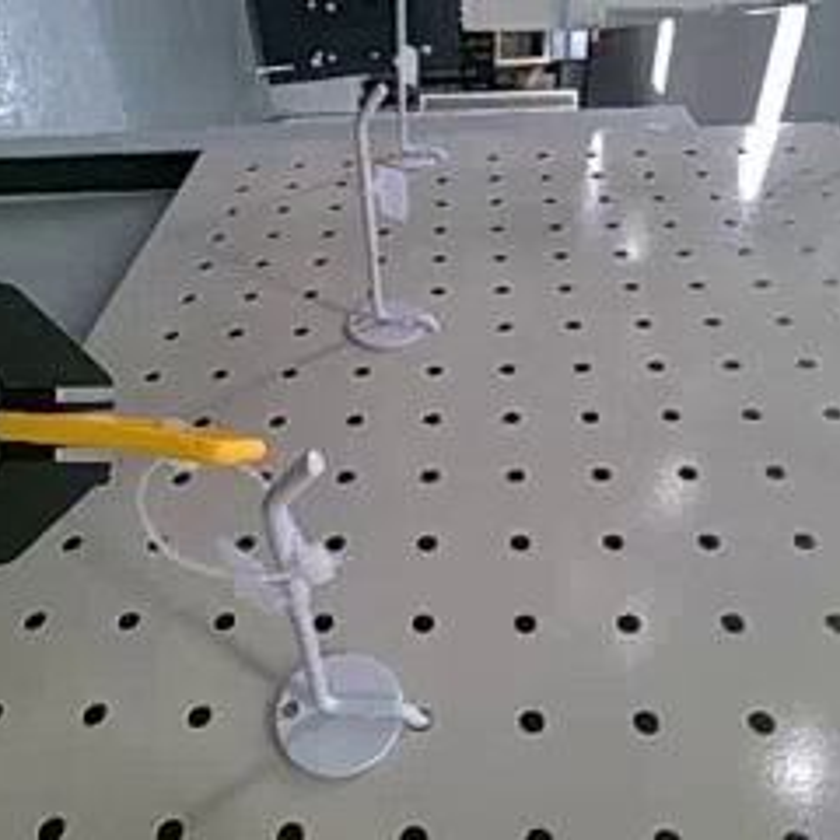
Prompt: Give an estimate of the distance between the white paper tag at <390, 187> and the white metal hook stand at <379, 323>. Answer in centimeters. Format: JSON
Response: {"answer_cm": 6.5}

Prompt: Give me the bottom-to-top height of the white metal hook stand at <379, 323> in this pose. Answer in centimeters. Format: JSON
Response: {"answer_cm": 7.3}

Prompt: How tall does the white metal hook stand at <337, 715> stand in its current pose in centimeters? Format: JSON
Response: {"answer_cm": 7.4}

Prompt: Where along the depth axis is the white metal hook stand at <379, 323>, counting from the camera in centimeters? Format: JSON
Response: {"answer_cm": 32.1}

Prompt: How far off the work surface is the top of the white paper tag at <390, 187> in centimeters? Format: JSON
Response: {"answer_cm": 7.1}

